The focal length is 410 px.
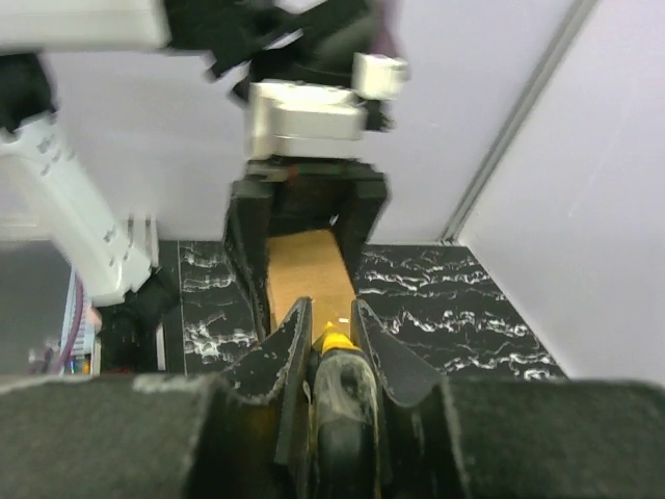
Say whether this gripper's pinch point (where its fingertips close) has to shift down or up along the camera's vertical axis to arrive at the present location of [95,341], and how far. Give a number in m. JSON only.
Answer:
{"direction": "down", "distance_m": 0.104}

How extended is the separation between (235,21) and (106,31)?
0.313 ft

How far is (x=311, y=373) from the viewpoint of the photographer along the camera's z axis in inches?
3.95

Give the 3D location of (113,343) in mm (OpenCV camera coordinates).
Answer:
(-269, 108, 487)

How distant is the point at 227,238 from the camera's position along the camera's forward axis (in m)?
0.29

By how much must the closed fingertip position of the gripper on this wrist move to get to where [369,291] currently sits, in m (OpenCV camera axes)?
(0.067, 0.056, 0.668)

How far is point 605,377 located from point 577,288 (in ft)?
0.56

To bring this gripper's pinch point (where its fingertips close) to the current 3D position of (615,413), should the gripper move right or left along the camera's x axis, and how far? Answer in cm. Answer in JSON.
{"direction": "right", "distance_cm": 2.4}

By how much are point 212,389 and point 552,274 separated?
0.93 metres

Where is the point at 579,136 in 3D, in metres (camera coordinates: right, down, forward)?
(0.470, -0.227, 0.780)

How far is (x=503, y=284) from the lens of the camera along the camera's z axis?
37.76 inches

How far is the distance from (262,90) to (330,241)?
0.12 metres

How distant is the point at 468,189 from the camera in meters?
1.01

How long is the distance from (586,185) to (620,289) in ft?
0.67

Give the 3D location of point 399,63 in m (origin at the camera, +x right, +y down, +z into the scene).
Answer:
(0.032, -0.095, 0.203)

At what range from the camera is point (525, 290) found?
0.90 meters

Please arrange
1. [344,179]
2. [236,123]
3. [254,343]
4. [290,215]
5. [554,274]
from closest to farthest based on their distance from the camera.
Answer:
1. [344,179]
2. [290,215]
3. [254,343]
4. [236,123]
5. [554,274]

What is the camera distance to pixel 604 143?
0.74 metres

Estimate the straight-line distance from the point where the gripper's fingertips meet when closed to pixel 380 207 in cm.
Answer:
12.5

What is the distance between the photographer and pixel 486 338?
2.662 ft

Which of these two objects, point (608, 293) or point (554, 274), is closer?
point (608, 293)

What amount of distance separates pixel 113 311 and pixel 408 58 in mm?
634

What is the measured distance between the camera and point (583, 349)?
779 millimetres

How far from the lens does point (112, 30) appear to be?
0.28 meters

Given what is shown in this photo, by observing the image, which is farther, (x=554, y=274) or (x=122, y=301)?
(x=554, y=274)

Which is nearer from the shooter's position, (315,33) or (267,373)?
(267,373)

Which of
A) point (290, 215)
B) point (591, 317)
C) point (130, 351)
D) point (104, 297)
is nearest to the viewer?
point (290, 215)
